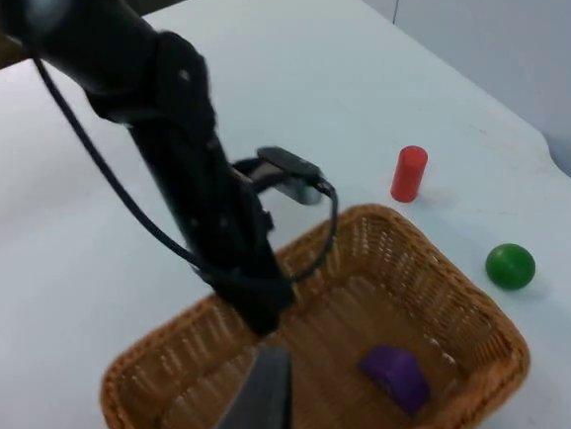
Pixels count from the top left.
Out of the spot at pixel (351, 74) and the spot at pixel (404, 313), which is closer in?

I'd say the spot at pixel (404, 313).

the spot at pixel (293, 8) vs the spot at pixel (564, 230), which is further away

The spot at pixel (293, 8), it's more distant.

What's the length of the vector from the spot at pixel (564, 230) to the spot at pixel (293, 8)?

Roughly 50.4 cm in a straight line.

Say the depth of the spot at pixel (360, 334).

The spot at pixel (360, 334) sits about 55.6 cm away.

